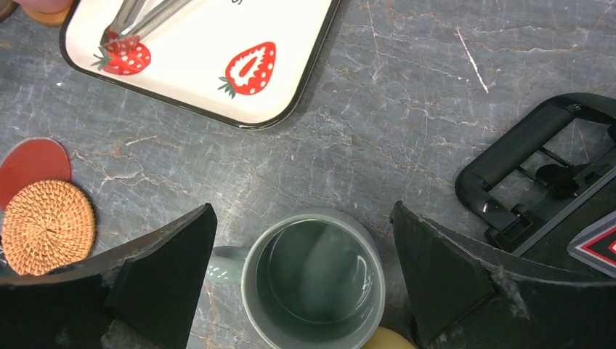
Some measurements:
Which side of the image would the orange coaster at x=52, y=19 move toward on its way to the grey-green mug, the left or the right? right
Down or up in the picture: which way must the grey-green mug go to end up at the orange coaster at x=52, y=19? up
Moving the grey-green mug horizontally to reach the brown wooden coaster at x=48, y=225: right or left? left
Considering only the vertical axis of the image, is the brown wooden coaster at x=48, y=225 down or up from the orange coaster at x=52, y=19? down
